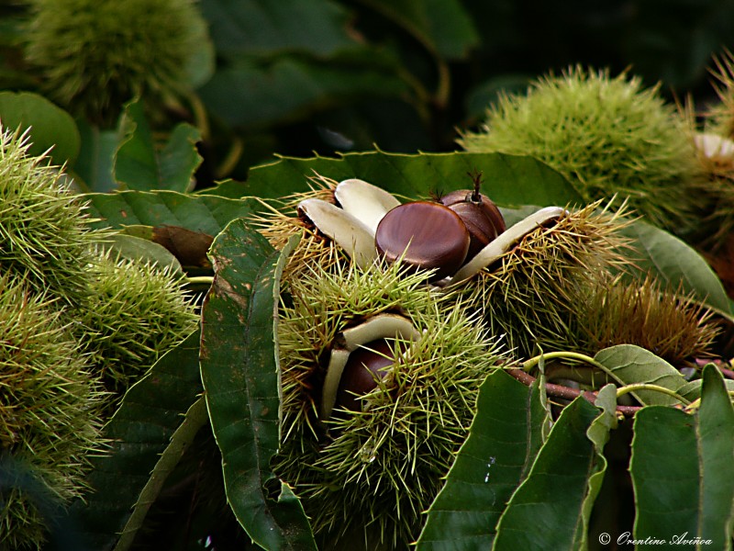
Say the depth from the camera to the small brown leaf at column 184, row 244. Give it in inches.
About 13.8 inches.
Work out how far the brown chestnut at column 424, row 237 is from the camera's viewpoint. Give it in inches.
About 12.5 inches.
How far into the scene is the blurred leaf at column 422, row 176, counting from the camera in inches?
About 15.0 inches.
